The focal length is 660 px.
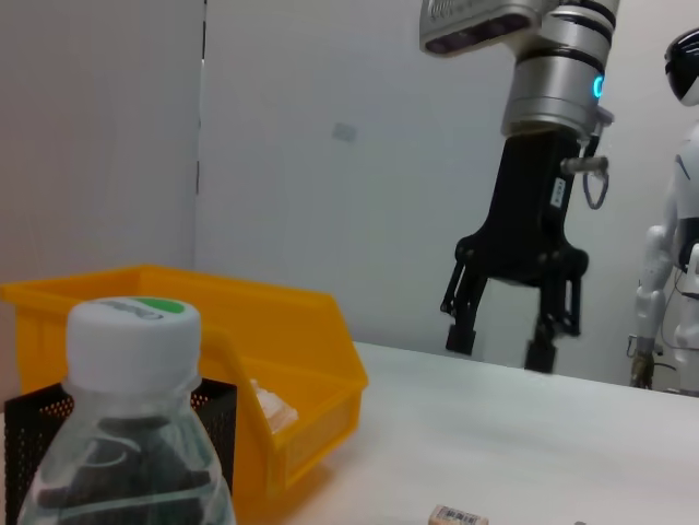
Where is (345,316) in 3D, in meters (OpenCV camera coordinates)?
(0.005, 0.067, 0.861)

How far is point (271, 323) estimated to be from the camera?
0.510 metres

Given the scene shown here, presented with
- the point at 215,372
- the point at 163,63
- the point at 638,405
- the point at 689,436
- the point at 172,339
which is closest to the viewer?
the point at 172,339

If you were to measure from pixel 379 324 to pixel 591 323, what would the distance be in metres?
1.868

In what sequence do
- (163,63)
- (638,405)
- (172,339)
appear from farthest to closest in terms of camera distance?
(163,63), (638,405), (172,339)

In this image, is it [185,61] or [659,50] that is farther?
[659,50]

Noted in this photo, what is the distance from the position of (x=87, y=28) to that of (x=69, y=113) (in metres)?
0.083

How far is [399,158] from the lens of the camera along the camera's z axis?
82.3cm

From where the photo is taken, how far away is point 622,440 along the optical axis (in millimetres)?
584

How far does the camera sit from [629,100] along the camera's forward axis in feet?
7.614

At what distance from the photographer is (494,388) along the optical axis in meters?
0.690

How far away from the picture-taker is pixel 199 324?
17.1 cm

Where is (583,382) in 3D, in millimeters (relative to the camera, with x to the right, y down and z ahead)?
(267, 129, 740)

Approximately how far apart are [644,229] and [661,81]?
0.506 meters

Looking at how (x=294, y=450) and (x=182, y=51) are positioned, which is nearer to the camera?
(x=294, y=450)

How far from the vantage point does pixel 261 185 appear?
34.12 inches

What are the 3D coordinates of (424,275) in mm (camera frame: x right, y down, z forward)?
(103, 13, 833)

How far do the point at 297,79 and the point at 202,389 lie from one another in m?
0.596

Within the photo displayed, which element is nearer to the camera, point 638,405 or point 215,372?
point 215,372

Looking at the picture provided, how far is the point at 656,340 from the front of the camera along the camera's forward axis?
7.259 ft

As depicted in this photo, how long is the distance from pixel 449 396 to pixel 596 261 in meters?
1.980

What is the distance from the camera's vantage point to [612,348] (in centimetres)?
248.7

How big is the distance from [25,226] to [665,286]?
6.561 feet
